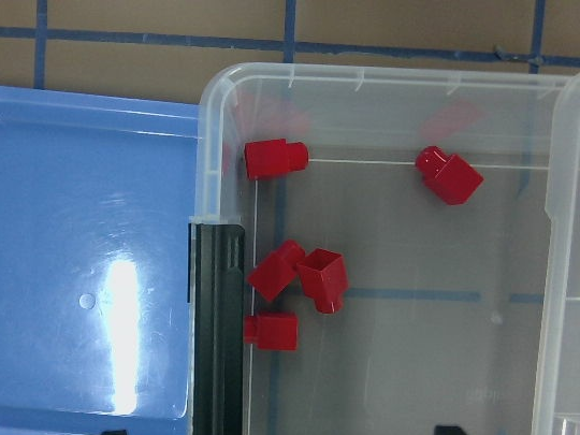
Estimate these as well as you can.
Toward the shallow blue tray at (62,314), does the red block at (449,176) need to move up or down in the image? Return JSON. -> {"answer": "down"}
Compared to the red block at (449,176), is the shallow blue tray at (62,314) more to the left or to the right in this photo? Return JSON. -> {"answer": "left"}
